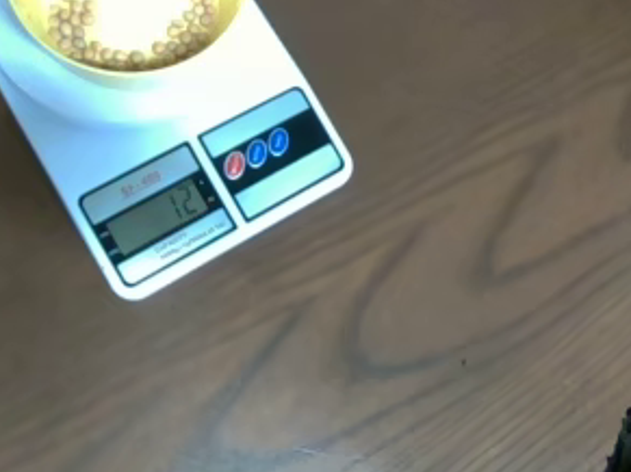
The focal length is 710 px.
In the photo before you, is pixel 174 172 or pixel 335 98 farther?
pixel 335 98

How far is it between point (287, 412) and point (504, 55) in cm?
26.6

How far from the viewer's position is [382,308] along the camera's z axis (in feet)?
1.320

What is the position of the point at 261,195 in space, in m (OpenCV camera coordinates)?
(-0.030, -0.022, 0.387)

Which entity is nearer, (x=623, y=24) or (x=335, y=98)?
(x=335, y=98)

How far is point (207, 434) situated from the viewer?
1.204ft

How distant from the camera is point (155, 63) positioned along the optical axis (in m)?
0.364

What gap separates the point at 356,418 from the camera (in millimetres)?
384

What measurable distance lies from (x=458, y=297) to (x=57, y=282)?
0.224 metres

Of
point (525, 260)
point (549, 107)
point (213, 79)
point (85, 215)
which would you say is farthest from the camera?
point (549, 107)

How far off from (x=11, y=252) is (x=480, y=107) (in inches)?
11.46

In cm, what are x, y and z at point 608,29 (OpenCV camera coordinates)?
(19.8, -14.1, 48.2)

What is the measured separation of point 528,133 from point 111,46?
10.16 inches

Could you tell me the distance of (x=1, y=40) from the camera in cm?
34.8

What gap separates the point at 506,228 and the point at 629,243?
0.081 meters

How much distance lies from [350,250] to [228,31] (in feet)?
0.468

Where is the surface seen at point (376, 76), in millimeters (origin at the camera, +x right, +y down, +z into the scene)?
(37, -99, 438)

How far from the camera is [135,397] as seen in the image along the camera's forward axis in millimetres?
364

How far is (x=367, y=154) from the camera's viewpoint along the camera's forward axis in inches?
16.68

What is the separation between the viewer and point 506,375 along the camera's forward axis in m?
0.407

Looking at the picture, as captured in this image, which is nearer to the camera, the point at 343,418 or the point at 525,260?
the point at 343,418

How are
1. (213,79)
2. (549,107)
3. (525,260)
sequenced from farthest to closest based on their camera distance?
(549,107), (525,260), (213,79)

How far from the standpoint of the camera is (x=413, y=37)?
45.1 centimetres
